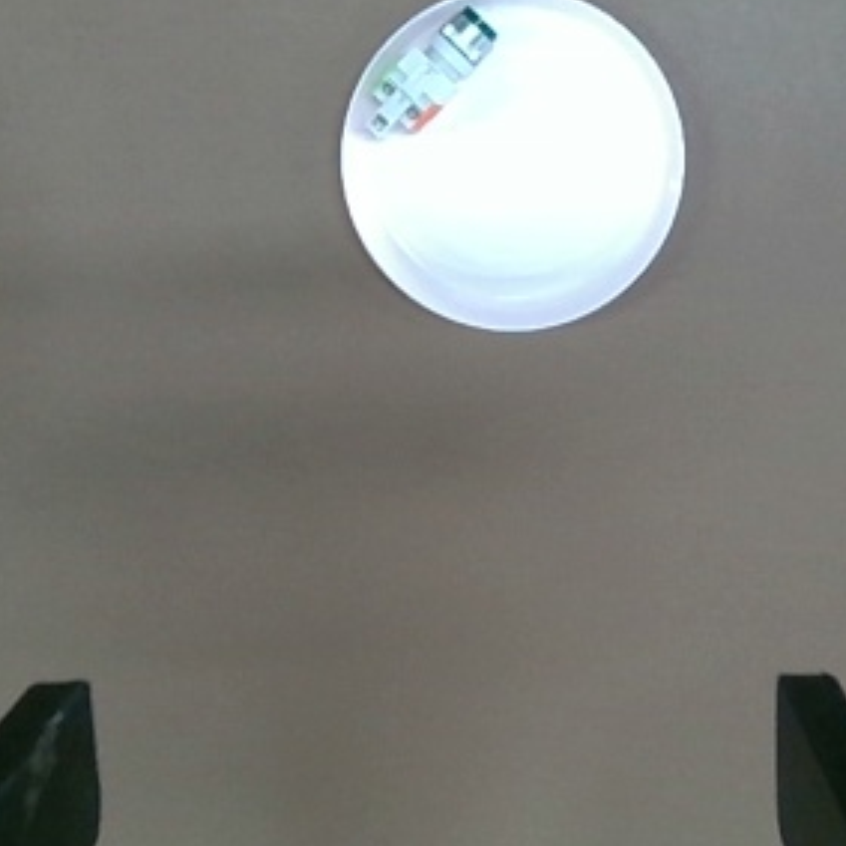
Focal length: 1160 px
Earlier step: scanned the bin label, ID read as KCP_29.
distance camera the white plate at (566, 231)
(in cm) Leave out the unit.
64.0
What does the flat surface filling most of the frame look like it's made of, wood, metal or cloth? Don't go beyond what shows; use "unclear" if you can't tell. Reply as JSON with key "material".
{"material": "unclear"}
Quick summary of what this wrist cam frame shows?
A round white plate with a small, mostly white part with green and orange-red bits near its edge sits on a plain brownish-grey surface, with two dark gripper fingers at the bottom corners.
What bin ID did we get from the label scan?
The bin ID was KCP_29.
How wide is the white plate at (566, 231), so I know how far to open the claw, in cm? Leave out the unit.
18.6
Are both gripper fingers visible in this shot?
Yes, both are visible.
